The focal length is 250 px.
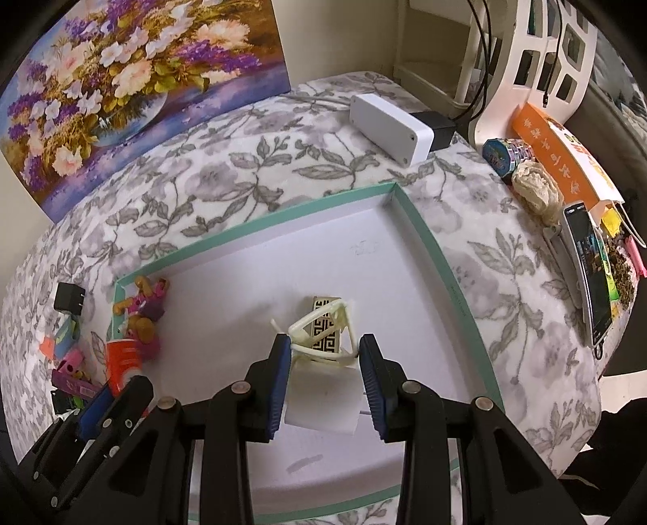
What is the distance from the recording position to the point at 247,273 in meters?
0.210

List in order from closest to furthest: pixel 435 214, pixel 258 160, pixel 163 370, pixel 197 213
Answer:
pixel 163 370 < pixel 435 214 < pixel 197 213 < pixel 258 160

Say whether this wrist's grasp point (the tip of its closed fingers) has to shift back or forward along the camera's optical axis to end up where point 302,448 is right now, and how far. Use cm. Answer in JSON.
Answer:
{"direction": "forward", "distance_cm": 2.4}

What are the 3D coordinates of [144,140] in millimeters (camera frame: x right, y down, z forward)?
(-308, -238, 299)

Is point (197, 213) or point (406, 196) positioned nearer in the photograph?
point (406, 196)

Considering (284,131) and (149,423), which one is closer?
(149,423)

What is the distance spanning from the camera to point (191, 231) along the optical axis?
0.233 meters

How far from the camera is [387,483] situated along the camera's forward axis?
13.6 centimetres

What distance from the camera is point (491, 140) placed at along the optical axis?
0.234 metres

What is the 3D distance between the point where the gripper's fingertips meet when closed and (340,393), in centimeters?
3.0

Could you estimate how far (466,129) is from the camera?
0.275 meters

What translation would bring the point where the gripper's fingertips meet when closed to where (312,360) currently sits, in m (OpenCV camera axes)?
(-0.007, 0.011, 0.009)

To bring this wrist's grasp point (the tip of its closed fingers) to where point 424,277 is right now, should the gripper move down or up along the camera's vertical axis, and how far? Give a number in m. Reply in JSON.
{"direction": "up", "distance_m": 0.037}

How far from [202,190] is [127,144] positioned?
0.784ft

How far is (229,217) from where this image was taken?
0.238m

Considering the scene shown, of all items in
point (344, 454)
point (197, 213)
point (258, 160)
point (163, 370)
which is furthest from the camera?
point (258, 160)

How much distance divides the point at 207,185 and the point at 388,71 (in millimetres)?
467

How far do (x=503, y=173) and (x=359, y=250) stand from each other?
0.235m

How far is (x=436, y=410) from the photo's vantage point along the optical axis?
6.2 centimetres

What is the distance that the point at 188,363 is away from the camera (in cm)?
18.2

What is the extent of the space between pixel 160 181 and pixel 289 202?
0.675 ft

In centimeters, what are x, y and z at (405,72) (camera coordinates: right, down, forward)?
(17.3, -42.8, 36.3)

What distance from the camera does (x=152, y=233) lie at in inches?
9.51

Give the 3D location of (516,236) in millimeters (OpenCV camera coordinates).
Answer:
(214, -46, 209)

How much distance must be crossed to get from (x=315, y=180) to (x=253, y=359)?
0.185 m

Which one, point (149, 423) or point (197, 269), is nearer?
point (149, 423)

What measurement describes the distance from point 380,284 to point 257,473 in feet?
0.607
